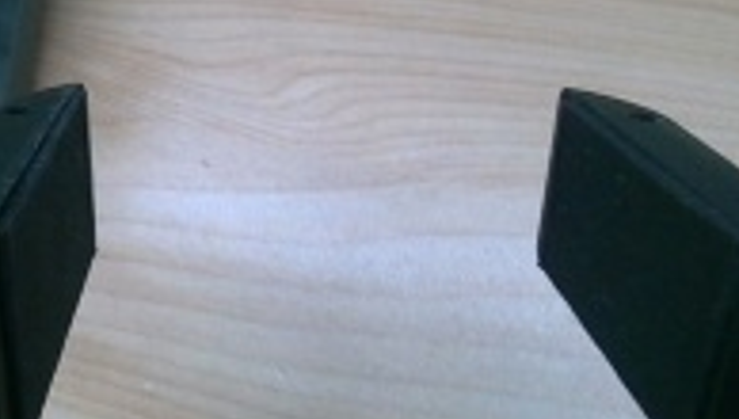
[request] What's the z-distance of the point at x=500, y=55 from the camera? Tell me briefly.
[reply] The point at x=500, y=55 appears at a camera distance of 24.3 centimetres.
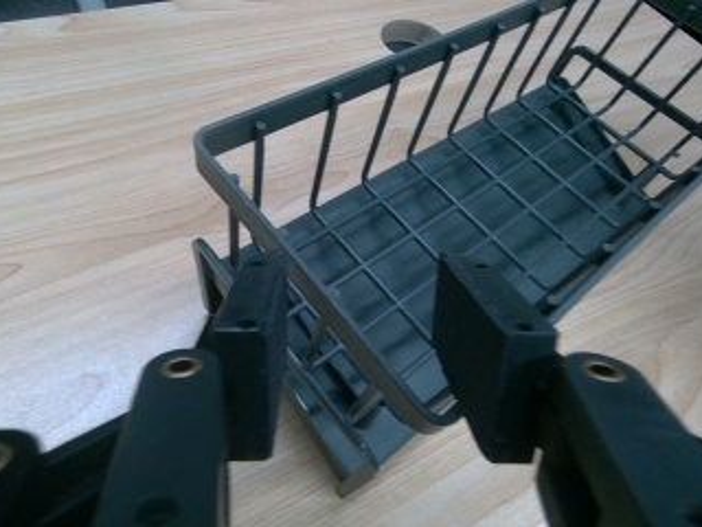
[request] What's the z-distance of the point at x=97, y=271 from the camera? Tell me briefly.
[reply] The point at x=97, y=271 appears at a camera distance of 20.2 centimetres.
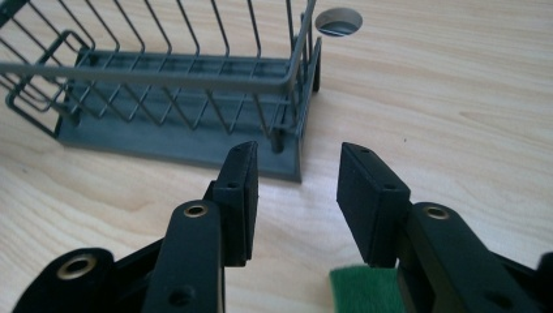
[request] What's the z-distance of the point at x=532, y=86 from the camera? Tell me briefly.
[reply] The point at x=532, y=86 appears at a camera distance of 22.9 centimetres.
